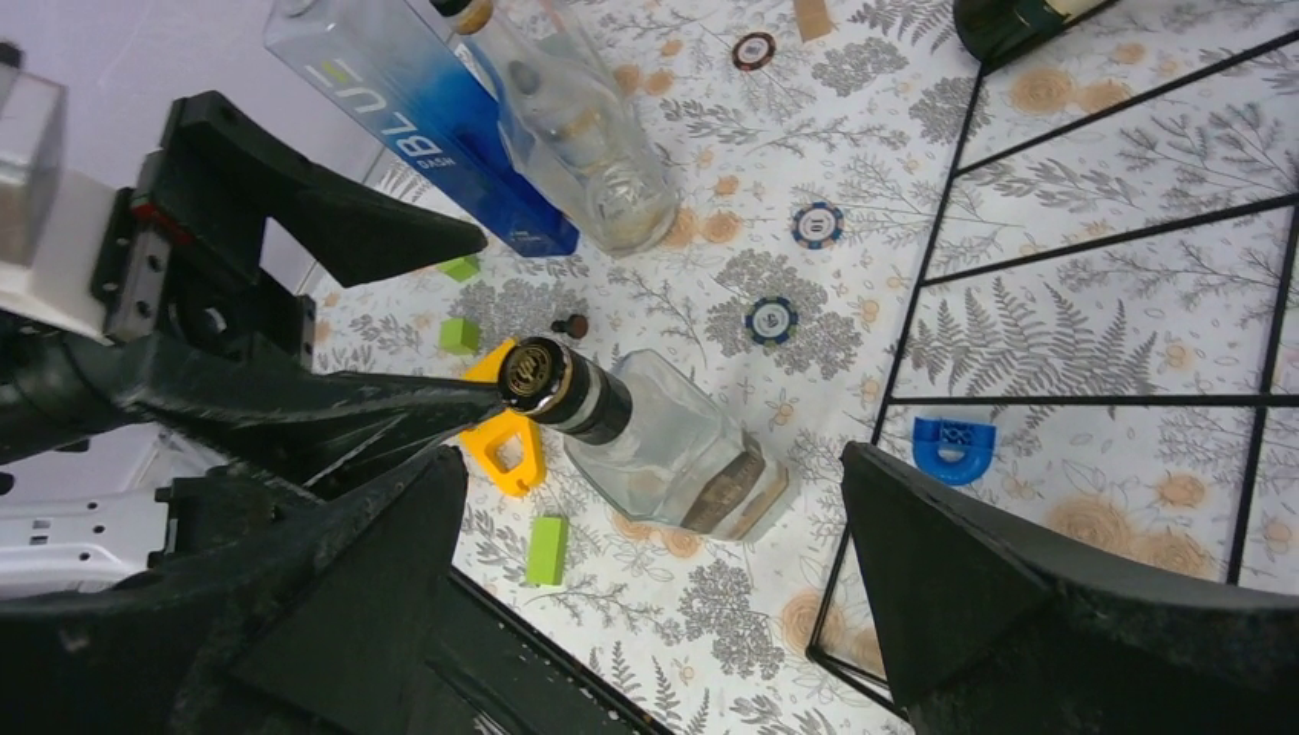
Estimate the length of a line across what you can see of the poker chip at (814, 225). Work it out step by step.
Physical size ≈ 3.8 cm
Endpoints: (792, 225), (843, 225)
Size in pixels = 843 - 792 = 51 px
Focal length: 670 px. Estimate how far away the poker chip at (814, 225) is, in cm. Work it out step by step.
Distance = focal length · physical size / size in pixels = 670 · 3.8 / 51 = 49.9 cm
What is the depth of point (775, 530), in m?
0.455
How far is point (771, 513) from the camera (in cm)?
43.9
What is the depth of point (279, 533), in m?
0.094
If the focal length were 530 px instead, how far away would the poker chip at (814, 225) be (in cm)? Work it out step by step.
Distance = focal length · physical size / size in pixels = 530 · 3.8 / 51 = 39.5 cm
